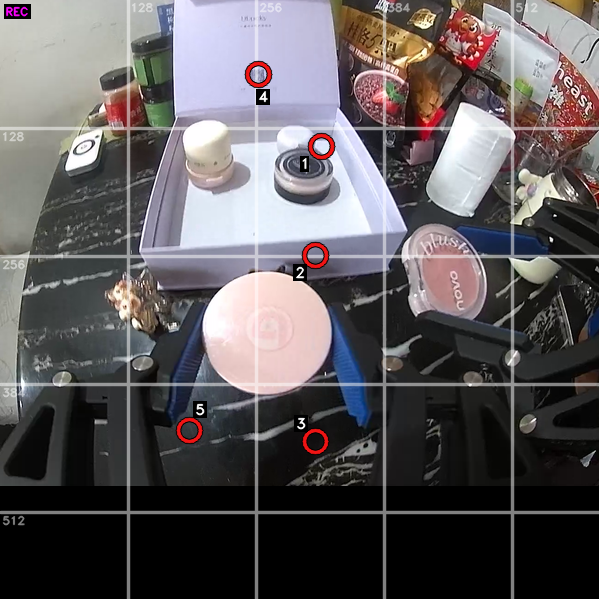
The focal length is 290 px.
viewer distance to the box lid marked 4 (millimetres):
324
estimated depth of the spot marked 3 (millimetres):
178
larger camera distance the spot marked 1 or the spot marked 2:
spot marked 1
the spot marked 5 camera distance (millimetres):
171
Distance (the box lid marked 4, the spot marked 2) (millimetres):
255
